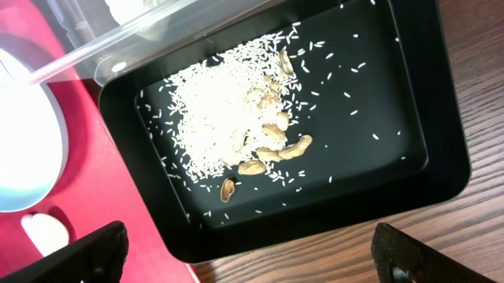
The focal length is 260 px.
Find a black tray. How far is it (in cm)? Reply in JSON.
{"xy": [383, 185], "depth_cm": 24.1}
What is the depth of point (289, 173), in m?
0.250
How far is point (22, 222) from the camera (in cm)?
30.0
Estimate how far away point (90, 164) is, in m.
0.277
